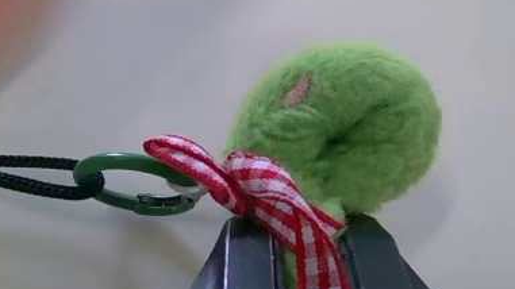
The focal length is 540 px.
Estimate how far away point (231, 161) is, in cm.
8.1
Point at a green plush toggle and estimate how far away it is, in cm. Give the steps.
Location: (344, 124)
Opposite edges: (261, 78), (427, 170)
Size in pixels = sqrt((427 - 261)^2 + (170 - 78)^2) = 190 px
Actual size ≈ 3.3 cm
Distance = focal length * actual size / size in pixels = 540 * 3.3 / 190 = 9.4 cm
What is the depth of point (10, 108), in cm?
11.8
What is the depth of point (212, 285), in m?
0.070
